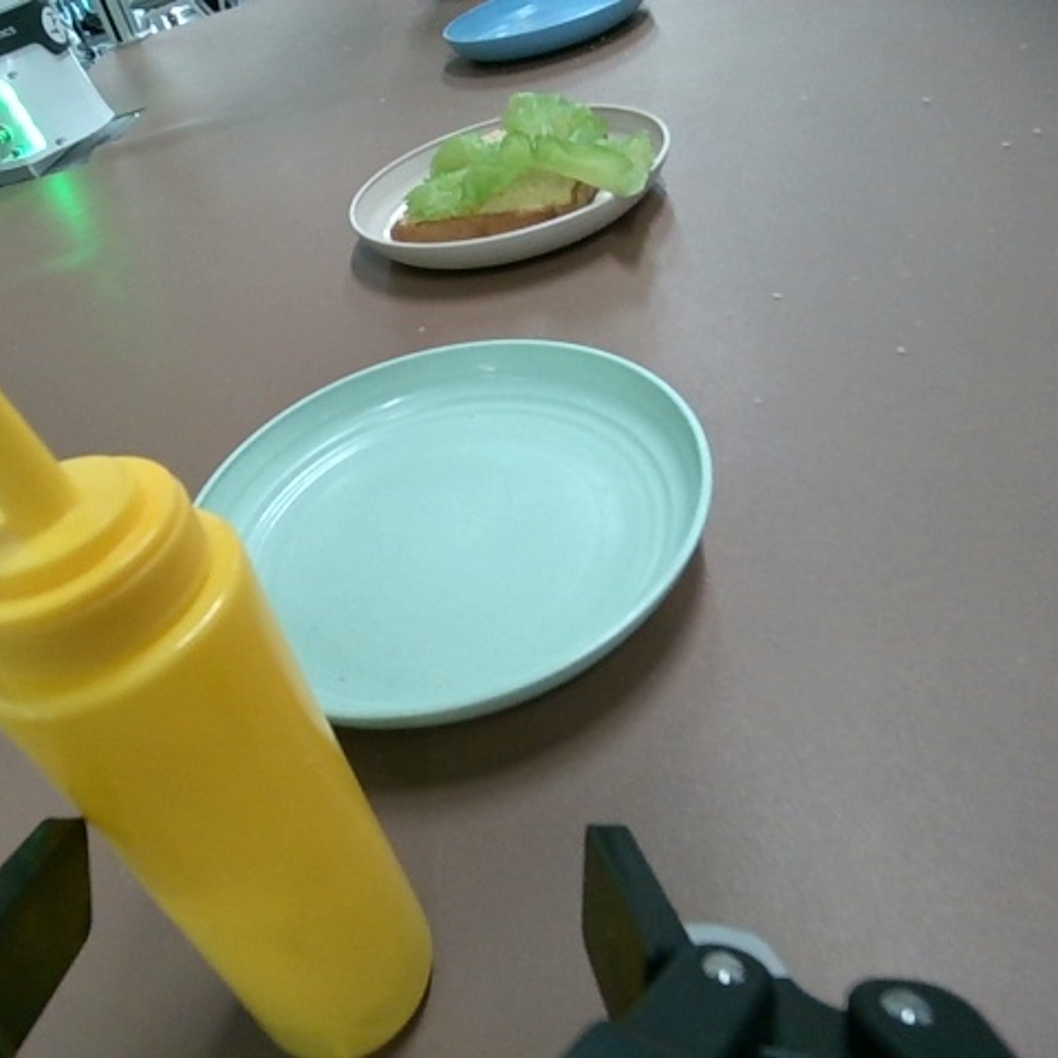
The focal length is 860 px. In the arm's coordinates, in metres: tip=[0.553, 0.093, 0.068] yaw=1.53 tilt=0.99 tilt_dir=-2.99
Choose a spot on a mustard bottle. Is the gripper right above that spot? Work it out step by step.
Mustard bottle: at (124, 651)
Spot straight below the gripper: (346, 843)
Gap right in the image ≈ -0.007 m
Gap up in the image ≈ -0.008 m, after correcting for the viewing angle (in raw pixels, the point is above the landing spot)
Image right, in the arm's axes = (cos(yaw), sin(yaw)) = (cos(1.53), sin(1.53)) = (0.041, 0.999)
Image up, in the arm's axes = (-sin(yaw), cos(yaw)) = (-0.999, 0.041)
Move = gap right × image right + gap up × image up = -0.007 × (0.041, 0.999) + (-0.008) × (-0.999, 0.041) = (0.008, -0.007) m
Target = tip + move = (0.553, 0.093) + (0.008, -0.007) = (0.561, 0.086) m
Distance to move = √(0.008² + (-0.007)²) = 0.011 m
Lined up (within 0.02 m)? 0.011 < 0.02, so yes
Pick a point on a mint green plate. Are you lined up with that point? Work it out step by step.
Mint green plate: at (463, 519)
Spot straight below the gripper: (346, 843)
Gap right in the image ≈ 0.018 m
Gap up in the image ≈ 0.166 m
Image right, in the arm's axes = (cos(yaw), sin(yaw)) = (cos(1.53), sin(1.53)) = (0.041, 0.999)
Image up, in the arm's axes = (-sin(yaw), cos(yaw)) = (-0.999, 0.041)
Move = gap right × image right + gap up × image up = 0.018 × (0.041, 0.999) + 0.166 × (-0.999, 0.041) = (-0.165, 0.025) m
Target = tip + move = (0.553, 0.093) + (-0.165, 0.025) = (0.388, 0.118) m
Distance to move = √((-0.165)² + 0.025²) = 0.167 m
Lined up (within 0.02 m)? 0.167 ≥ 0.02, so no
